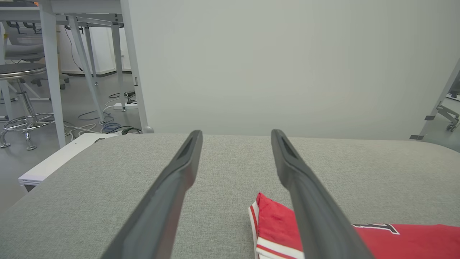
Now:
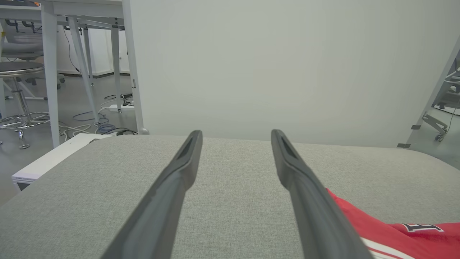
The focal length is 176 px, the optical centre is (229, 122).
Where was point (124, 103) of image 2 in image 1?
[128, 101]
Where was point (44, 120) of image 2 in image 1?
[50, 121]
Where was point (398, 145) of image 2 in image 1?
[411, 137]
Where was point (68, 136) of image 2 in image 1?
[74, 136]
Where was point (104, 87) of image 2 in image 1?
[107, 86]
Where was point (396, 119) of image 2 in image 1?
[409, 110]
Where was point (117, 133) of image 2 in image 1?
[122, 132]
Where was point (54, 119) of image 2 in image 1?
[59, 120]
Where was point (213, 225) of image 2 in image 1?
[222, 230]
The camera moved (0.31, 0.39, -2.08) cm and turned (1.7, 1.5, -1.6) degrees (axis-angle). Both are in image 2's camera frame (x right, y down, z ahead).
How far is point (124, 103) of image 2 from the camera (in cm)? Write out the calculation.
Match in image 1: (128, 101)
Lens distortion: small
Without the rotation = (128, 101) rotated by (-1.7, -1.5, 1.6) degrees = (123, 103)
Disparity in x = 123 - 124 = -1 px, too small to triangulate
Estimated depth ~ 180.3 cm
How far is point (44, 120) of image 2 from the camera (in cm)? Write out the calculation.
Match in image 1: (50, 121)
Lens distortion: too large to triangulate
Estimated depth ~ 129.8 cm
